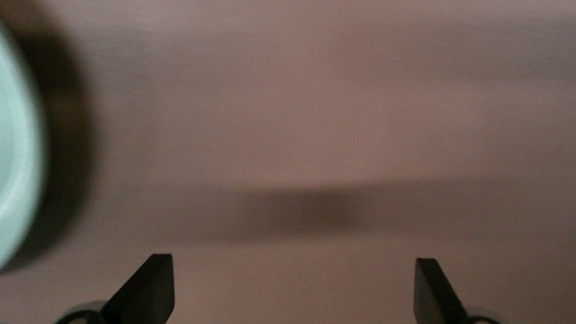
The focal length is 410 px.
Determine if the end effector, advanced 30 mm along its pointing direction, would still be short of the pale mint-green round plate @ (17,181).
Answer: yes
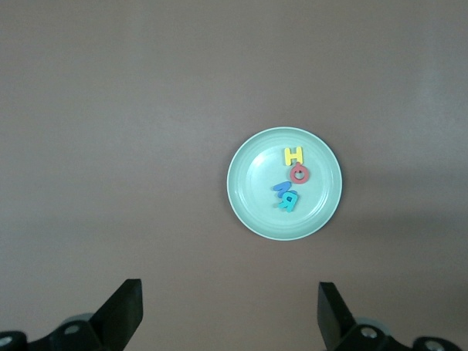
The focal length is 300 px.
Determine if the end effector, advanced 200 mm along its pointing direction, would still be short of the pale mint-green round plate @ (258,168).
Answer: yes
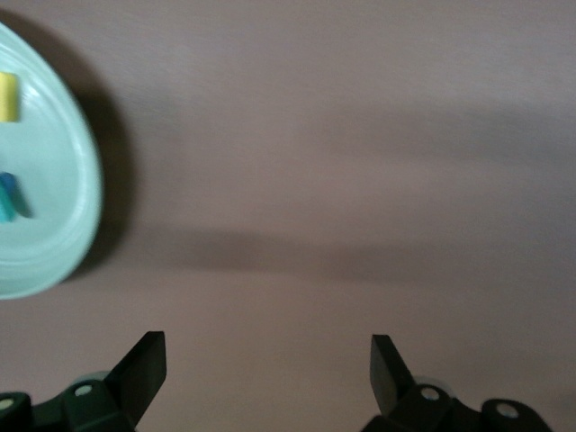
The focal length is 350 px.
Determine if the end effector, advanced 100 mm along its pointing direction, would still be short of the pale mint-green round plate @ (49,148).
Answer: no
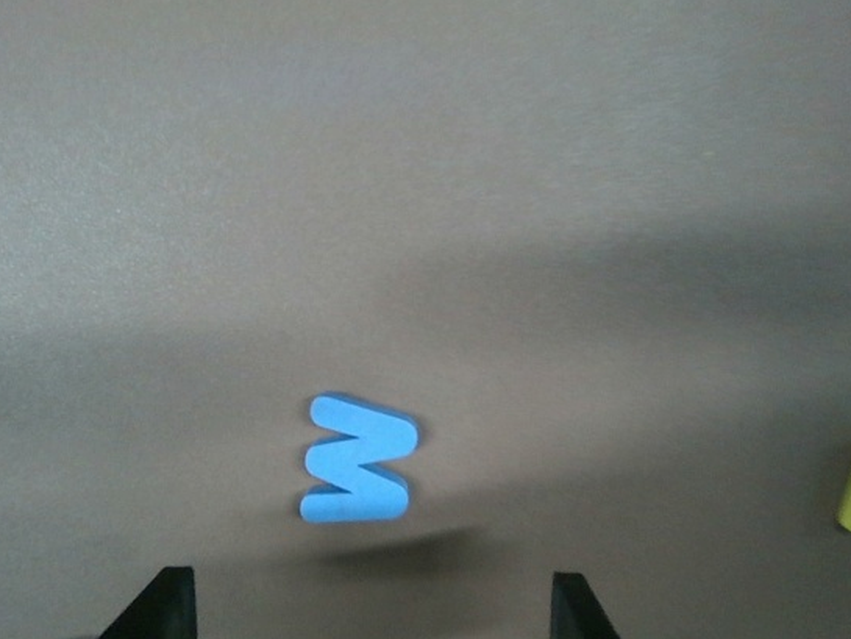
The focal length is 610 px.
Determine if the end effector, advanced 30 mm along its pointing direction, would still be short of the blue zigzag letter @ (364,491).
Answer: no
